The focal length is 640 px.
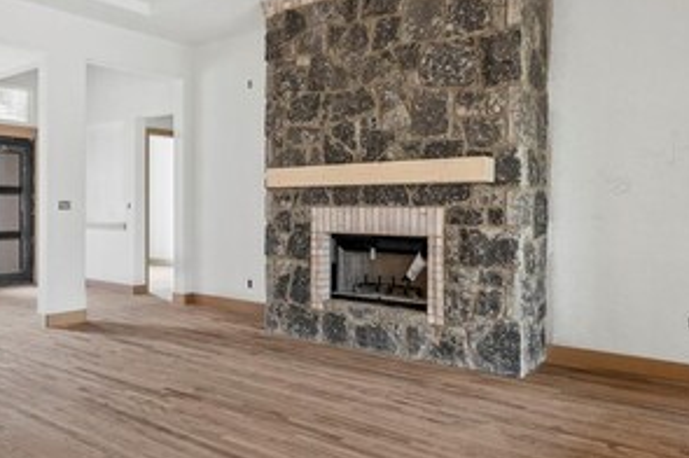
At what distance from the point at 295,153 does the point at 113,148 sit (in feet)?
13.2

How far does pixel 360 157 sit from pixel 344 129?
29 cm

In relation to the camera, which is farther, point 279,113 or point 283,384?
point 279,113

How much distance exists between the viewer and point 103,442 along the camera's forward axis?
3.00m

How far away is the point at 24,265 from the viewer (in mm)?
8908

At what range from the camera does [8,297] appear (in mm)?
7622

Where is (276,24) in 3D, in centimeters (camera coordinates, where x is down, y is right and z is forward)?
(-189, -65, 577)

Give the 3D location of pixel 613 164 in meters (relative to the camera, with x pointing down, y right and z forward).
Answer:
(-0.47, 1.87, 4.84)

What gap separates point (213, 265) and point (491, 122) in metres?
3.78

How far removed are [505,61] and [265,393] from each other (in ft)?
9.07

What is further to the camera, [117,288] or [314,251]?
[117,288]

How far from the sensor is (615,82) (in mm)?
4817

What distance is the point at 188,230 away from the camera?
729 cm

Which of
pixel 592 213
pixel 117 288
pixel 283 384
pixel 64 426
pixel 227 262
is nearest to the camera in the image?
pixel 64 426

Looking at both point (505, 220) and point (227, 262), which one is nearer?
point (505, 220)

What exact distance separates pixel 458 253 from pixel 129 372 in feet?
8.18

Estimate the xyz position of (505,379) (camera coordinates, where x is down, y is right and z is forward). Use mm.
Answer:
(1011, 1049, 4531)

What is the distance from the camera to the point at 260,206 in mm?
6721

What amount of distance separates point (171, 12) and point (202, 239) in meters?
2.59

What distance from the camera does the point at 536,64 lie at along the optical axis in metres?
4.85

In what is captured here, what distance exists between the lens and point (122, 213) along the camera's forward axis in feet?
27.2

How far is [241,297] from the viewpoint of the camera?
694 cm

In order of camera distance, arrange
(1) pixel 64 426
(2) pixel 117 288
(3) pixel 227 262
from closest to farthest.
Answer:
(1) pixel 64 426
(3) pixel 227 262
(2) pixel 117 288
